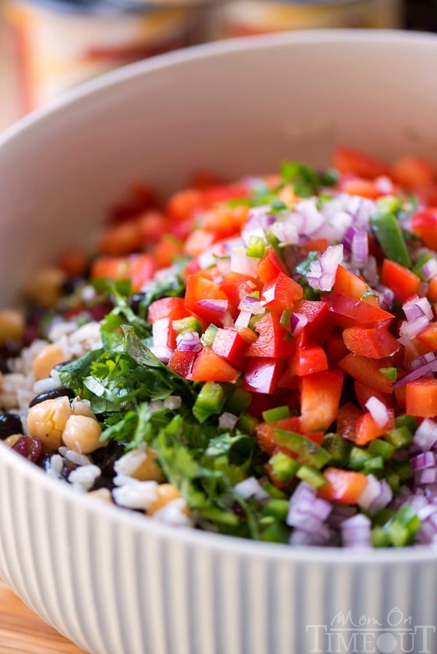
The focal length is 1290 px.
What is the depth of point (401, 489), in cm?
27.3
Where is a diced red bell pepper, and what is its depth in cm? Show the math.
Location: (354, 311)
Edges: (323, 300), (390, 319)
Apparent size = sqrt((390 - 323)^2 + (319 - 300)^2) = 70 px
Real size ≈ 1.6 cm
Distance = focal length * real size / apparent size = 1290 * 1.6 / 70 = 29.5 cm
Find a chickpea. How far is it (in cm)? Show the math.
Location: (49, 421)
Edges: (43, 444), (57, 397)
Apparent size = sqrt((57 - 43)^2 + (444 - 397)^2) = 49 px
Real size ≈ 1.1 cm
Distance = focal length * real size / apparent size = 1290 * 1.1 / 49 = 29.0 cm
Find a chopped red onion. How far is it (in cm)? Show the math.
Location: (325, 268)
Edges: (315, 289), (340, 244)
Apparent size = sqrt((340 - 315)^2 + (289 - 244)^2) = 51 px
Real size ≈ 1.2 cm
Distance = focal length * real size / apparent size = 1290 * 1.2 / 51 = 30.4 cm
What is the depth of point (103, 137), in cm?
37.8
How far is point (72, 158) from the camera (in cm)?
37.4
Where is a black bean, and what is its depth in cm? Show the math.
Location: (52, 395)
Edges: (29, 403), (73, 391)
Apparent size = sqrt((73 - 29)^2 + (403 - 391)^2) = 46 px
Real size ≈ 1.1 cm
Distance = focal length * real size / apparent size = 1290 * 1.1 / 46 = 30.8 cm
